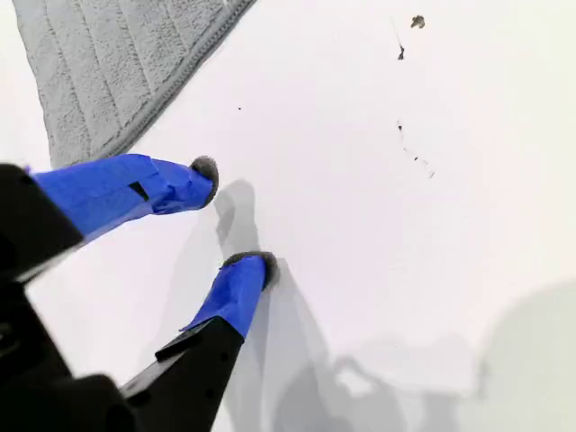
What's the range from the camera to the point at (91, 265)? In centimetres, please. That's 23.1 centimetres.
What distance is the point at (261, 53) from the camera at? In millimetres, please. Roughly 167 millimetres.
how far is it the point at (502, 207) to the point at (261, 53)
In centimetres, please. Roughly 11.0 centimetres.
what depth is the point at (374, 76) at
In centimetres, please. Its depth is about 13.7 centimetres.
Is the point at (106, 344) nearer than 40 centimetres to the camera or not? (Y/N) Y
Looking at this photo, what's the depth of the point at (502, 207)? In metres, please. Roughly 0.114 metres.
